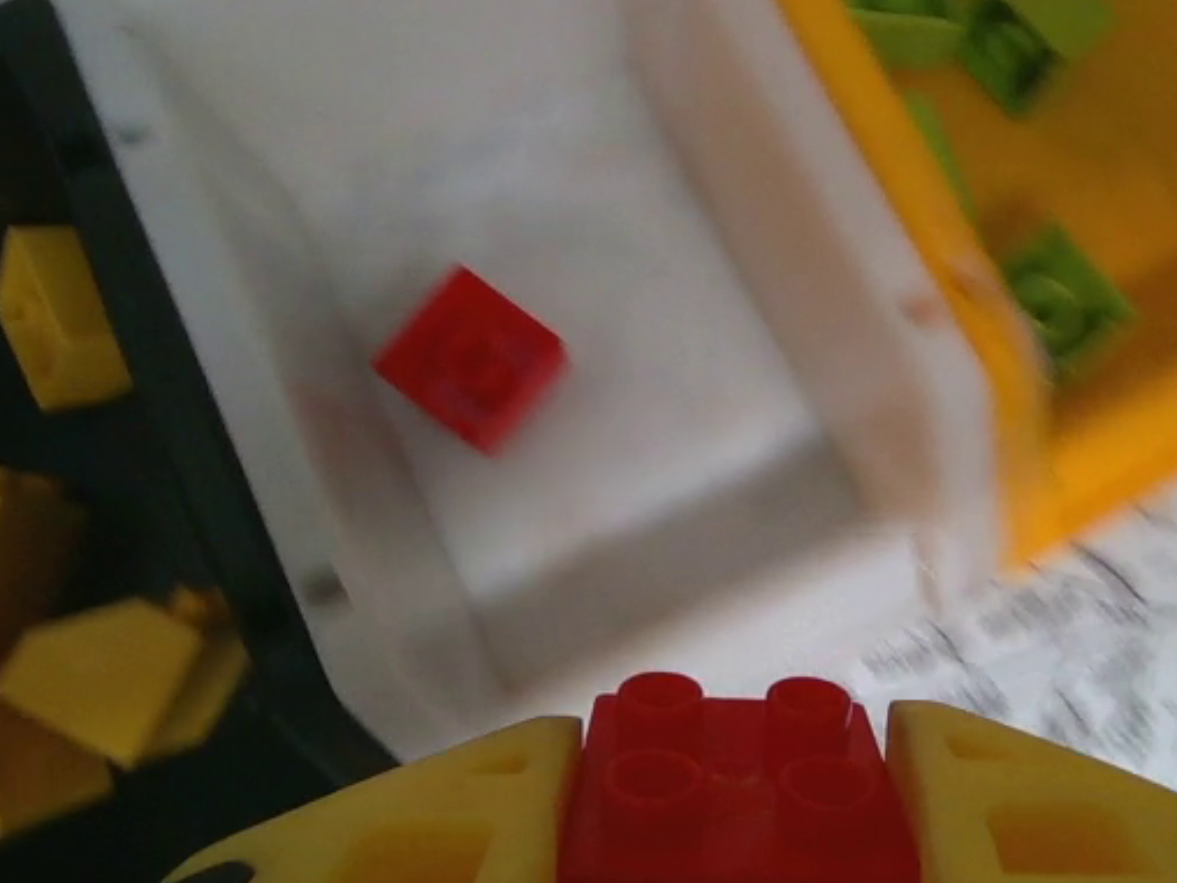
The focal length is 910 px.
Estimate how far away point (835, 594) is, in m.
0.19
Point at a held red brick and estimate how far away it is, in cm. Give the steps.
Position in the image: (735, 865)
Edges: (564, 825), (909, 825)
Size in pixels = 909 - 564 = 345 px
Real size ≈ 2.7 cm
Depth = focal length * real size / size in pixels = 910 * 2.7 / 345 = 7.1 cm
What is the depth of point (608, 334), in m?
0.23
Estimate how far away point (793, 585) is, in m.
0.18
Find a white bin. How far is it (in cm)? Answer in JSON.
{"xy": [640, 425], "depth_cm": 23.1}
